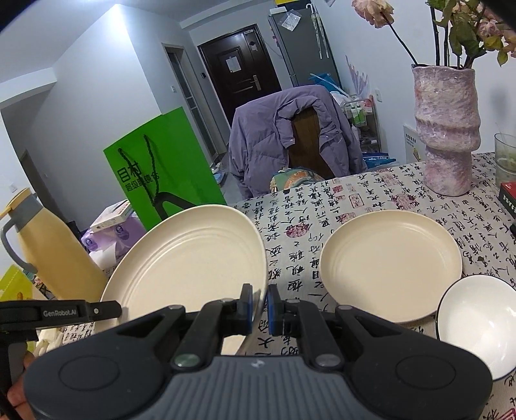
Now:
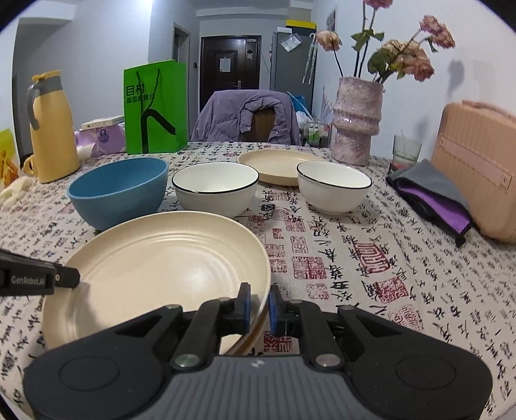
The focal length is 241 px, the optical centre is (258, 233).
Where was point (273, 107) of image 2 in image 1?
[311, 107]
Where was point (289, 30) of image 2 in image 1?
[283, 8]
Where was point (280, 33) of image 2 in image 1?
[275, 15]
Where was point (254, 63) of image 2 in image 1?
[261, 52]
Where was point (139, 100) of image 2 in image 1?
[141, 184]
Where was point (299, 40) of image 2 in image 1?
[298, 15]
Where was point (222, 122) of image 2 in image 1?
[259, 142]
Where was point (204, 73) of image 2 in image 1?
[215, 80]
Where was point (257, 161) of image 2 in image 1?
[344, 250]
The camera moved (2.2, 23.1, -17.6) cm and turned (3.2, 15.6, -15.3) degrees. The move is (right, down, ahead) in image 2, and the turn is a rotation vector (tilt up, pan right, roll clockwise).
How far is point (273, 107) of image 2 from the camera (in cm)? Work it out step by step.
In image 1: (311, 107)
Lens distortion: too large to triangulate
Depth by eye ≈ 116.9 cm
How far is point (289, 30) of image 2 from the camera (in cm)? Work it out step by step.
In image 1: (283, 8)
Lens distortion: too large to triangulate
Depth by eye ≈ 224.1 cm
